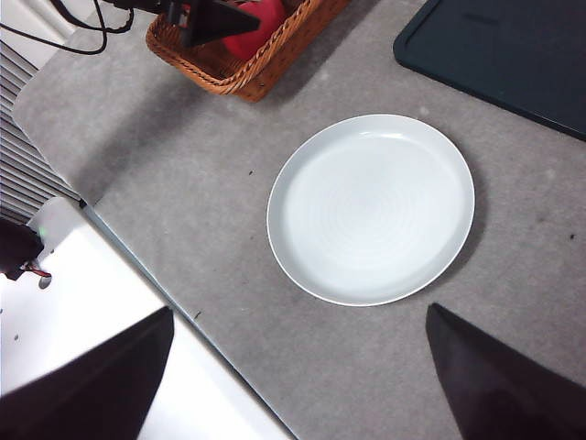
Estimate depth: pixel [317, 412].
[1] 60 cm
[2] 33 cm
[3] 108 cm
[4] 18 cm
2
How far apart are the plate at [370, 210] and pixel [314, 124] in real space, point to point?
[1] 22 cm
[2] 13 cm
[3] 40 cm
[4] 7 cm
2
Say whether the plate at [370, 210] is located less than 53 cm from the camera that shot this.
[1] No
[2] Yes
2
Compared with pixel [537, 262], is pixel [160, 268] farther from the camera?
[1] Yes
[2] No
1
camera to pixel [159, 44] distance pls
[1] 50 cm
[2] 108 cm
1
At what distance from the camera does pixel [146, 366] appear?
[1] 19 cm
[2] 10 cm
2
